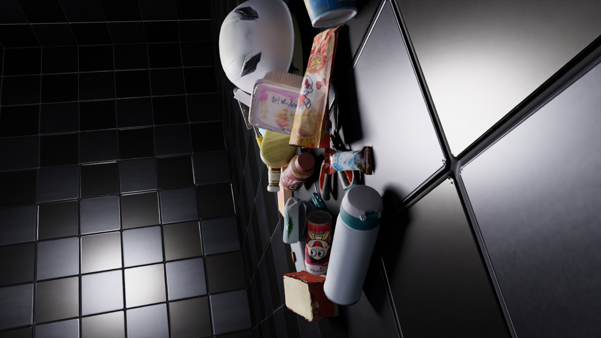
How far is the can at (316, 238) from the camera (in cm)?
89.8
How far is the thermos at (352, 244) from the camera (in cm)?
68.2
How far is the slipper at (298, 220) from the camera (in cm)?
97.0
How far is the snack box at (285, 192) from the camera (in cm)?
124.2
